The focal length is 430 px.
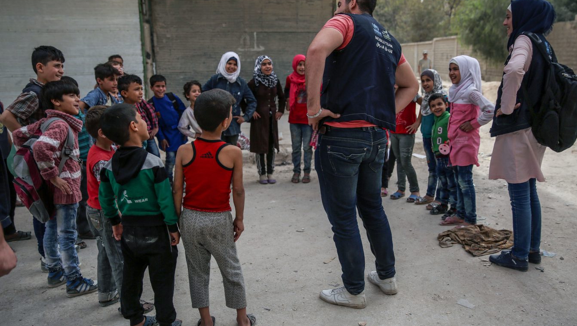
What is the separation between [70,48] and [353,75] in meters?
7.13

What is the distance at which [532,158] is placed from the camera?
337 centimetres

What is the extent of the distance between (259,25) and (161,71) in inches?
93.1

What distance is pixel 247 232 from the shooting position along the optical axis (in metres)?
4.61

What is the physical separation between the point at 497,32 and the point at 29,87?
19.8 metres

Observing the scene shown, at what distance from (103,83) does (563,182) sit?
6.02 m

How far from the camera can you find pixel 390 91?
293 cm

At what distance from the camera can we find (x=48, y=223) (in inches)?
137

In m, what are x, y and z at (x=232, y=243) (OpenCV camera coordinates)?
(-0.35, 0.51, 2.70)

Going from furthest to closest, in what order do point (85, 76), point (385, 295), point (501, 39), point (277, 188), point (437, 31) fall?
point (437, 31), point (501, 39), point (85, 76), point (277, 188), point (385, 295)

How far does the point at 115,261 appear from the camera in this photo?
3.09 meters

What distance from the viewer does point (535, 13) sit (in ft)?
10.7

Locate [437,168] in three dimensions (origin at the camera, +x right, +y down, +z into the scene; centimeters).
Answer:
(173, 6, 489)

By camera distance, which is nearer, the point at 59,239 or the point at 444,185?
the point at 59,239

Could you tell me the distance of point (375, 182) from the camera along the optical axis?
2.99 metres

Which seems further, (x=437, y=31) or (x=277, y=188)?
(x=437, y=31)

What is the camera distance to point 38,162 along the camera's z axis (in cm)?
315

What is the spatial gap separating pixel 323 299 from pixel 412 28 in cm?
3748

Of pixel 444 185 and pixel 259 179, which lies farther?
pixel 259 179

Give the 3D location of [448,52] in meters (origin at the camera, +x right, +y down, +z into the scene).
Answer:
(9.48, -6.51, 24.99)

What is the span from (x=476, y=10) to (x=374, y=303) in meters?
20.5

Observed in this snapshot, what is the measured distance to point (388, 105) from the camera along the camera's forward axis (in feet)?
9.58

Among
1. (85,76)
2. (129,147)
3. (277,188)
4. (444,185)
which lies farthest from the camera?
(85,76)
